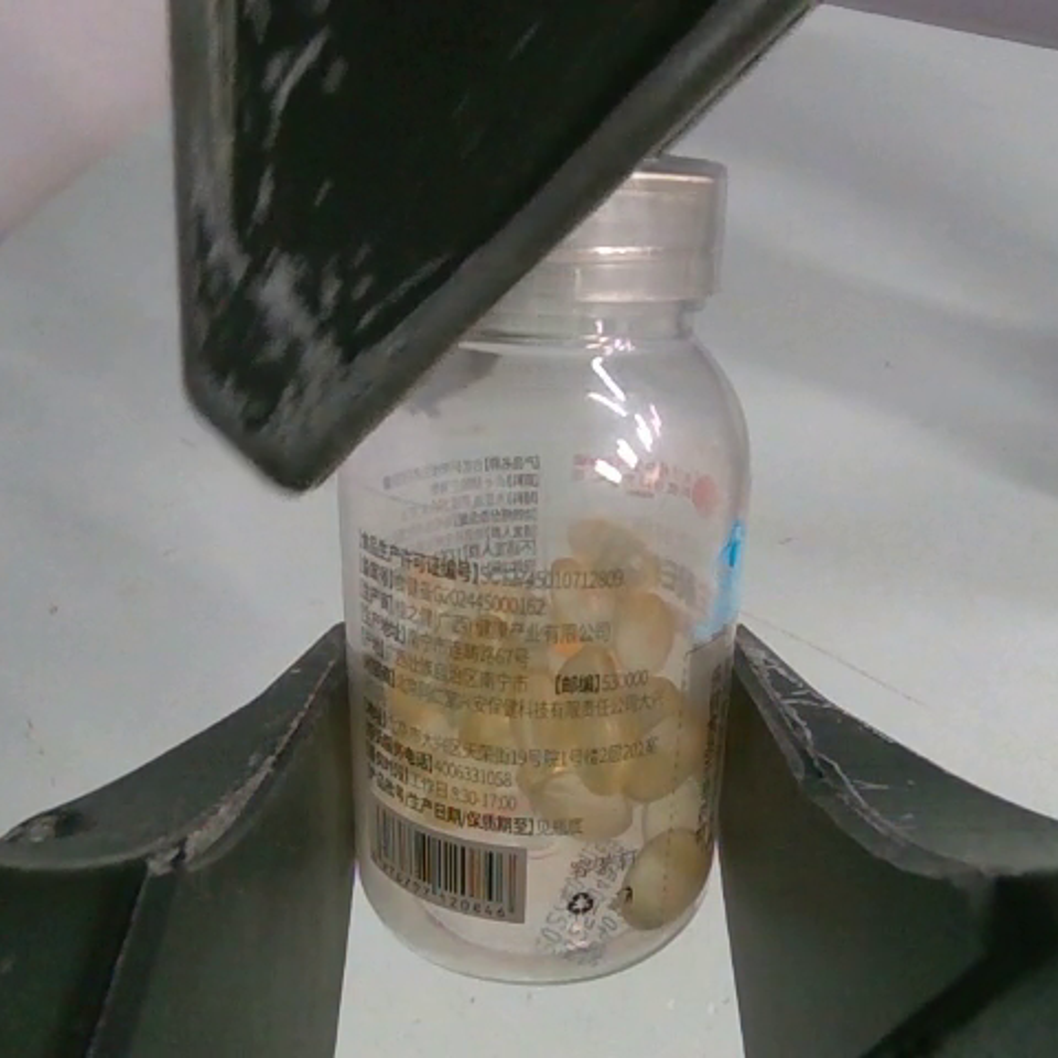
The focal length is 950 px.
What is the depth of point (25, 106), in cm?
60.7
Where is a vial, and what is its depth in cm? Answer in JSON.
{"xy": [545, 486], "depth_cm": 9.9}
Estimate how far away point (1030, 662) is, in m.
0.370
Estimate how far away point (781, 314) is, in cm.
48.2
